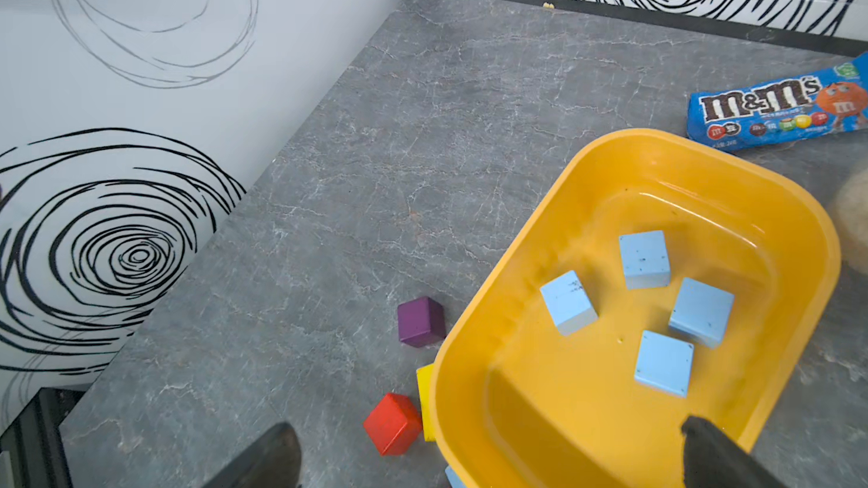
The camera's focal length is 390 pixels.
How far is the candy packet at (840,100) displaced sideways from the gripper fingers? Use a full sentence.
The sideways correction needed to align the end effector with the candy packet at (840,100) is 10 in right.
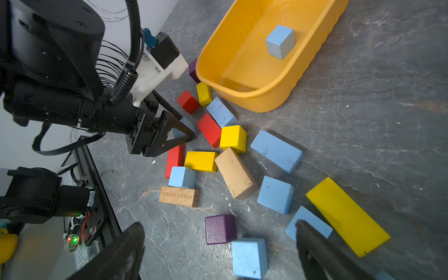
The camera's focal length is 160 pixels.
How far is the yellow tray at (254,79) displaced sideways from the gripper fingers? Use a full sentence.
The sideways correction needed to align the end effector with the yellow tray at (254,79) is 2 in right.
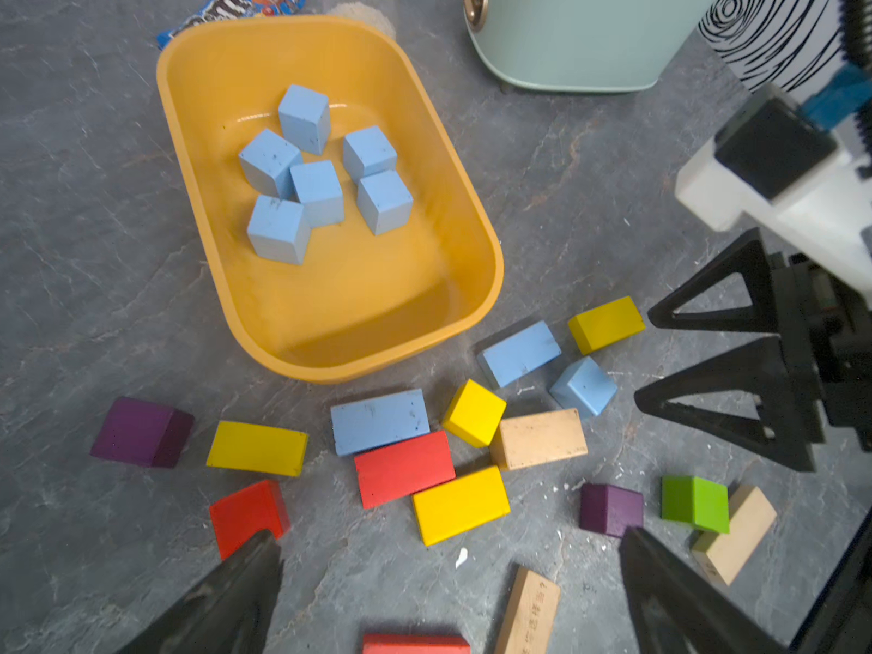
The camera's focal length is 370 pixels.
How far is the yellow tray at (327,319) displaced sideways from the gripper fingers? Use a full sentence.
The sideways correction needed to align the end effector with the yellow tray at (327,319) is 3 in left.
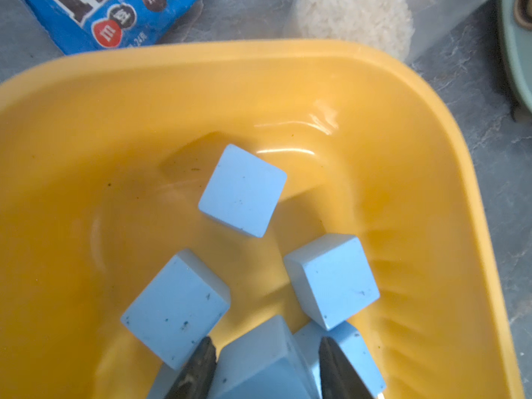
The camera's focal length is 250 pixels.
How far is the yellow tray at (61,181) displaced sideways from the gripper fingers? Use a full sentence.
The sideways correction needed to align the end effector with the yellow tray at (61,181) is 3 in left.
